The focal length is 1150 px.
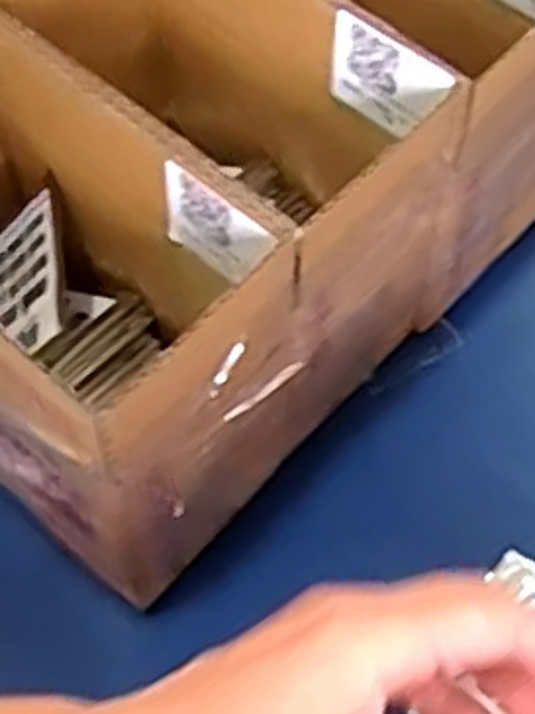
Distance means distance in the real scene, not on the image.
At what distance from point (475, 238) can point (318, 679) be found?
0.230 metres

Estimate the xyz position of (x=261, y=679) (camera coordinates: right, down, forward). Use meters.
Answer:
(-0.001, 0.081, 0.293)

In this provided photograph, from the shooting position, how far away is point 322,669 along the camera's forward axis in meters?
0.292

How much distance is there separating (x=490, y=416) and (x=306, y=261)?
0.527ft

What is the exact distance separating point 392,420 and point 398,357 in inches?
1.23

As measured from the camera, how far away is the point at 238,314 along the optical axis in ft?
1.095

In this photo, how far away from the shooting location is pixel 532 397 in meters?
0.490

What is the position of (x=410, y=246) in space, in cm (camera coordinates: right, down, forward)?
(5.2, -4.1, 41.9)

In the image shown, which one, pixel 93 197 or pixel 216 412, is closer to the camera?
pixel 216 412

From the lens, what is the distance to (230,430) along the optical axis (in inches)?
15.09

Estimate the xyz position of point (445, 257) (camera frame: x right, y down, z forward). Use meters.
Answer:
(0.071, -0.039, 0.454)

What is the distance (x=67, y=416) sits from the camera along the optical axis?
1.091 ft

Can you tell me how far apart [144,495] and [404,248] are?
5.25 inches

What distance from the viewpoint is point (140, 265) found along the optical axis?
0.459 metres

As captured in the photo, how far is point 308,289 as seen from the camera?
0.371 m

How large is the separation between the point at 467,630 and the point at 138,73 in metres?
0.280

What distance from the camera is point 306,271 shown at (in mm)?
361

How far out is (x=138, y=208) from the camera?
1.455 feet

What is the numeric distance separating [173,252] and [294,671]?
0.689ft
